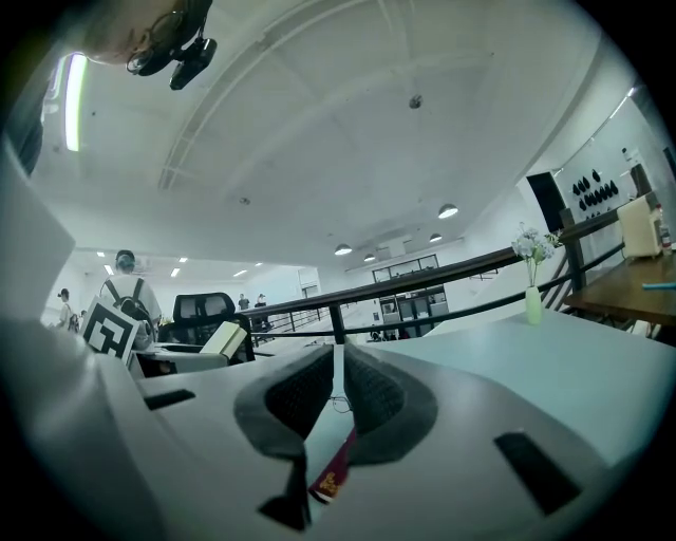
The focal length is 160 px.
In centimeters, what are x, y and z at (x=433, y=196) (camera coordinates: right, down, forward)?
(279.5, -201.7, 395.3)

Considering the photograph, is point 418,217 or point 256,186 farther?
point 418,217

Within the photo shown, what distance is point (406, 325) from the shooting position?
75.6cm

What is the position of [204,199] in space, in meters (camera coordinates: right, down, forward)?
(-2.277, -1.152, 2.156)

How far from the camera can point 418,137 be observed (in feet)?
7.689

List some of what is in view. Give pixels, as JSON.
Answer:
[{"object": "dark red book", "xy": [333, 470]}]

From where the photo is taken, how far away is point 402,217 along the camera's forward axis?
488.5cm

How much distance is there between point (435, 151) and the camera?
2.617 meters

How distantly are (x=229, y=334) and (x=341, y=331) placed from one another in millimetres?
762

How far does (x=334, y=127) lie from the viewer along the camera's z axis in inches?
81.12

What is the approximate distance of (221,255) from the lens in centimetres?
303.1

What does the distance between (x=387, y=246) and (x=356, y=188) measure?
3.191 meters

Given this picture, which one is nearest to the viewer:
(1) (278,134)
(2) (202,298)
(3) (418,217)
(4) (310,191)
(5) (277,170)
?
(2) (202,298)

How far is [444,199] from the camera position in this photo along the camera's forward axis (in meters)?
4.052

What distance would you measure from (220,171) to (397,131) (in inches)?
121.48

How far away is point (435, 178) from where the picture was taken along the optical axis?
3.331 metres

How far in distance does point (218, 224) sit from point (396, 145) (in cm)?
380.9

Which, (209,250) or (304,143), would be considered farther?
(209,250)
